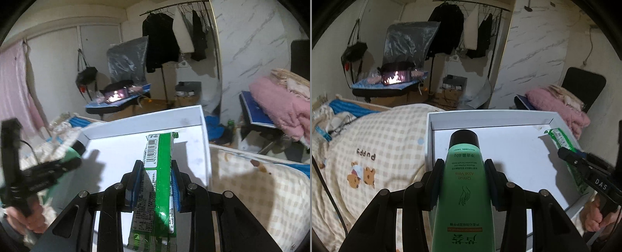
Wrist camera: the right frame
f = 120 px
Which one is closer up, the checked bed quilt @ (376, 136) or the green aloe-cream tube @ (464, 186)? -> the green aloe-cream tube
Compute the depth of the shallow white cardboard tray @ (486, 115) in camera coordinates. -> 17.3 cm
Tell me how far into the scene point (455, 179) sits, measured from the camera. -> 8.8 cm
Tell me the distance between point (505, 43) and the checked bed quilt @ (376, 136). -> 113.6 cm
